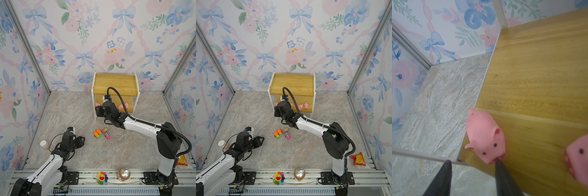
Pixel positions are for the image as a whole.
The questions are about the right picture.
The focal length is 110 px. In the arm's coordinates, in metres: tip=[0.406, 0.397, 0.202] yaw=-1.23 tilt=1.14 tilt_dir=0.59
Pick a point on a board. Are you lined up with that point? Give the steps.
Board: at (556, 70)
Spot straight below the gripper: (481, 169)
Gap right in the image: about 0.090 m
Gap up in the image: about 0.078 m
Image right, in the arm's axes = (cos(yaw), sin(yaw)) = (cos(-1.23), sin(-1.23)) = (0.334, -0.942)
Image up, in the arm's axes = (-sin(yaw), cos(yaw)) = (0.942, 0.334)
Move = gap right * image right + gap up * image up = 0.090 * (0.334, -0.942) + 0.078 * (0.942, 0.334) = (0.104, -0.059) m
New position = tip + move = (0.406, 0.397) + (0.104, -0.059) = (0.510, 0.338) m
Distance to move = sqrt(0.104^2 + (-0.059)^2) = 0.120 m
Lined up (within 0.02 m)? 0.120 >= 0.02, so no
